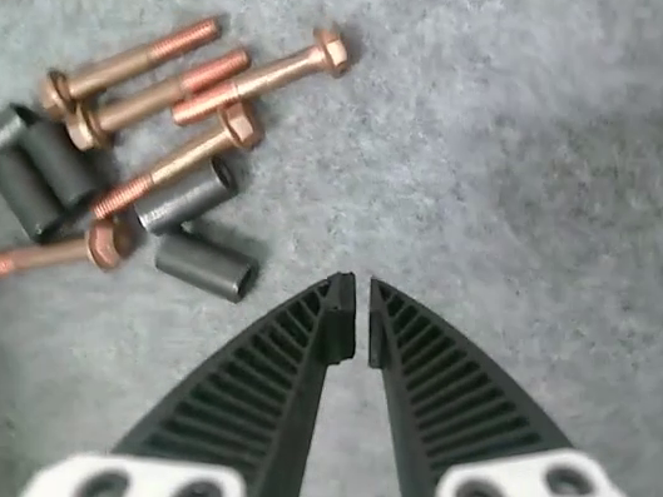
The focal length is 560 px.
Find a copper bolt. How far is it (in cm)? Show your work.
Pixel: (327, 55)
Endpoints: (202, 92), (345, 47)
Apparent size = √((345 − 202)² + (92 − 47)²) = 150 px
Actual size ≈ 6.0 cm
Depth = focal length × actual size / apparent size = 560 × 6.0 / 150 = 22.4 cm
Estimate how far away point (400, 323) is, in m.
0.118
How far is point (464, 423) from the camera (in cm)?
8.8
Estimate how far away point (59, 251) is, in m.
0.218
